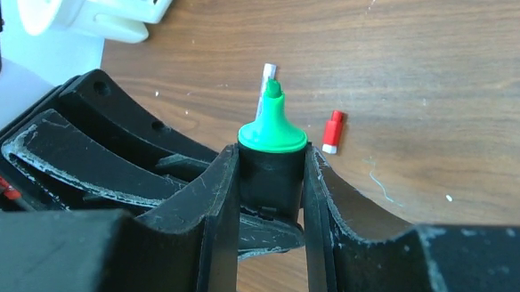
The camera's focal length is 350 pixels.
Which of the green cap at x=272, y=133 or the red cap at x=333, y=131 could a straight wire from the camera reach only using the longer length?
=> The red cap
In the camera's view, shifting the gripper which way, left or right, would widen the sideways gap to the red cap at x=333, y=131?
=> Left
